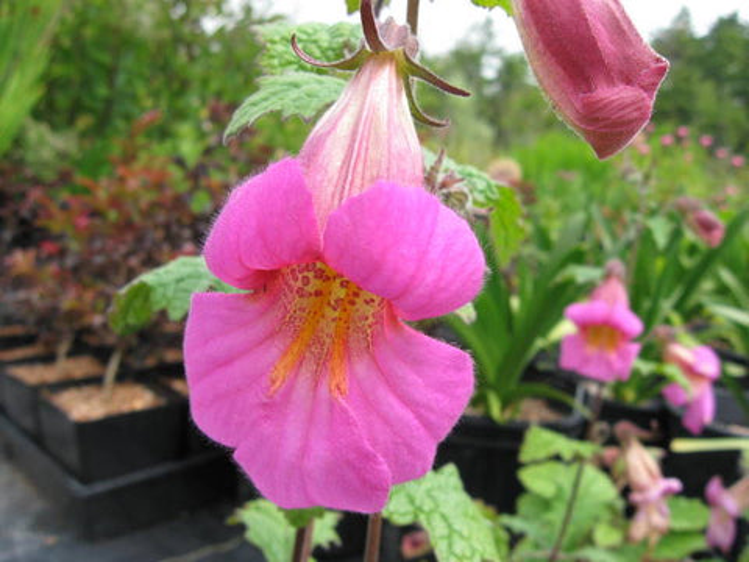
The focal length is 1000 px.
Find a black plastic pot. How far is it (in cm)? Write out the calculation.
Location: (501, 448)
Opposite edges: (461, 476), (582, 394)
Span in the image = sqrt((582 - 461)^2 + (476 - 394)^2) = 146 px
Real span: about 13.0 cm
Distance from the camera = focal length * real span / span in the image = 1000 * 13.0 / 146 = 89.0 cm
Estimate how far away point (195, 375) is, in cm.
25.1
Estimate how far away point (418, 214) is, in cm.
23.0
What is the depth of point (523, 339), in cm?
100.6
